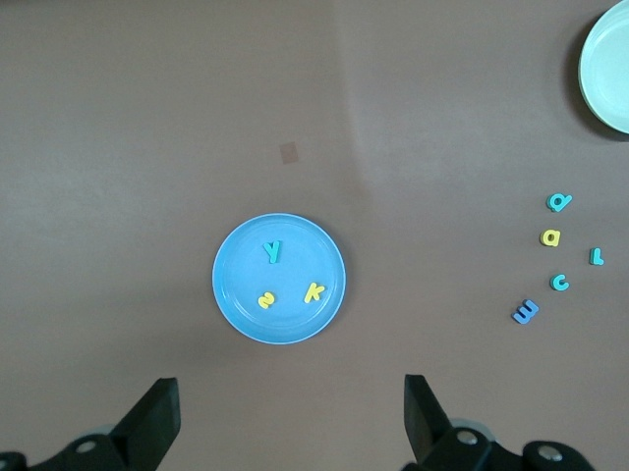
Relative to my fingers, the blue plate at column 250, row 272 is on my left.
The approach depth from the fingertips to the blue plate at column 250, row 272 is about 0.418 m.
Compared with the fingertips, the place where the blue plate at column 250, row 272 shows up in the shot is higher.
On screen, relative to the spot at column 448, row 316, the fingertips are lower.
